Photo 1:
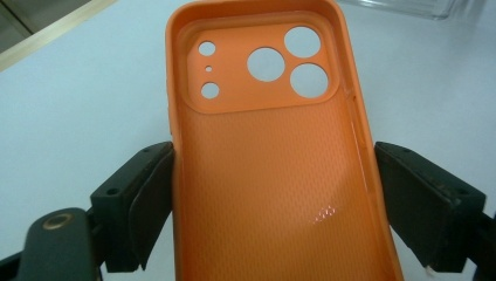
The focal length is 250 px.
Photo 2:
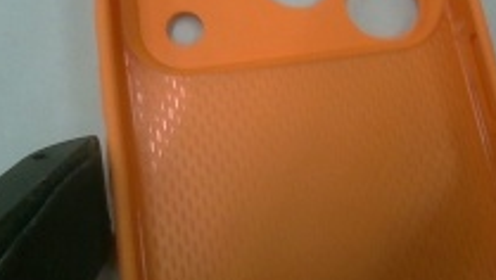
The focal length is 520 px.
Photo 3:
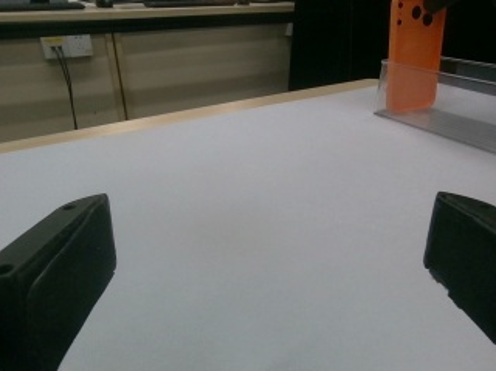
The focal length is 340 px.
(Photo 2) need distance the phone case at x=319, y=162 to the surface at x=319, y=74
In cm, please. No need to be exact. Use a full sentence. The estimated distance from the surface at x=319, y=74 to the phone case at x=319, y=162 is 2 centimeters.
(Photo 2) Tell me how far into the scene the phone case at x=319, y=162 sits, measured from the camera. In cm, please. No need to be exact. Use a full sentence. The camera is separated from the phone case at x=319, y=162 by 10 centimeters.
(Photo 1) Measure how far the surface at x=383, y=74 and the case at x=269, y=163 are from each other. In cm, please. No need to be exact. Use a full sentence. The surface at x=383, y=74 and the case at x=269, y=163 are 15 centimeters apart.
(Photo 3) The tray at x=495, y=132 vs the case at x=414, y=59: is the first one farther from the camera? no
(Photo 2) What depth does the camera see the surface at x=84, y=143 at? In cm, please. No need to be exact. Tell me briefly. The surface at x=84, y=143 is at a depth of 8 centimeters.
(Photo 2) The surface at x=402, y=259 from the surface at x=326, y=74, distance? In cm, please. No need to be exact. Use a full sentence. The distance from the surface at x=402, y=259 to the surface at x=326, y=74 is 4 centimeters.
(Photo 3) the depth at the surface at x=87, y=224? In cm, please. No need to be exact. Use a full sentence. From the lens, the surface at x=87, y=224 is about 8 centimeters away.
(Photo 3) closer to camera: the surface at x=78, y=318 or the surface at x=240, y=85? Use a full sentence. Out of the surface at x=78, y=318 and the surface at x=240, y=85, closest to the camera is the surface at x=78, y=318.
